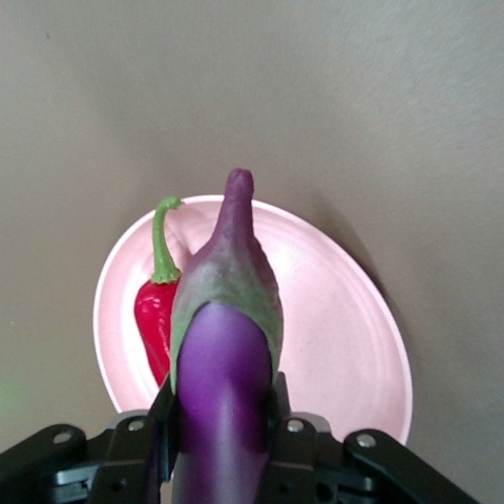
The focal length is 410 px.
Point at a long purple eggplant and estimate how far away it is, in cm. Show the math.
Position in the image: (228, 314)
Endpoints: (171, 336), (281, 336)
Size in the image = 281 − 171 = 110 px
Real size ≈ 3.8 cm
Depth = focal length × real size / size in the image = 410 × 3.8 / 110 = 14.2 cm
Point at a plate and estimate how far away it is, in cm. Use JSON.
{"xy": [344, 362], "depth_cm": 22.4}
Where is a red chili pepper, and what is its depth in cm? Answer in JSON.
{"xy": [153, 307], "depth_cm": 22.5}
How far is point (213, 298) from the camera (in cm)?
13.0
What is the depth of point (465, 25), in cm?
17.1
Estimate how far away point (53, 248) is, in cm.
30.7
